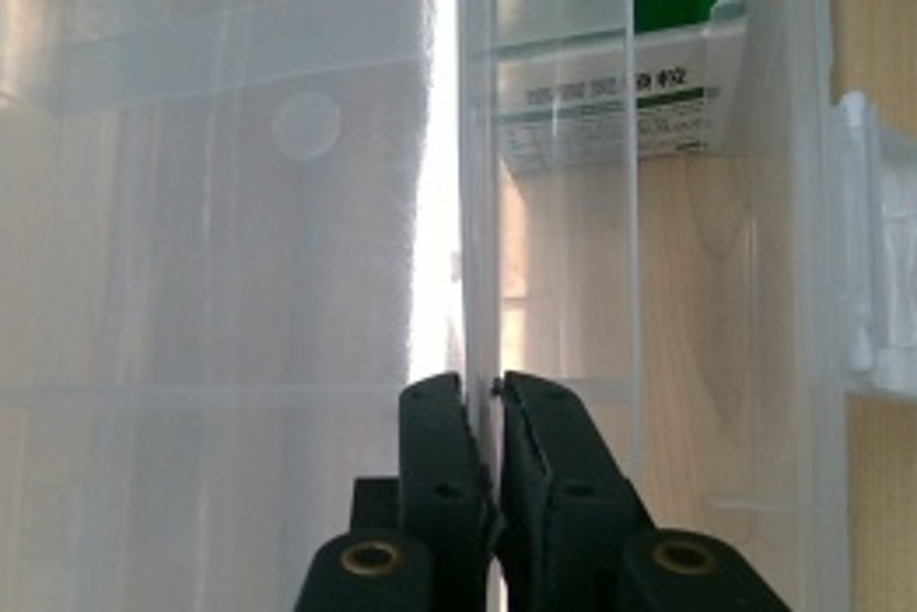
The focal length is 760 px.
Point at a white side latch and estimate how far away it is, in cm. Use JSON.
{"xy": [873, 243], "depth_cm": 16.3}
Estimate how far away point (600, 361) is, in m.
0.27
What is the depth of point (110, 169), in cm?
23.0
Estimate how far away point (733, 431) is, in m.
0.26
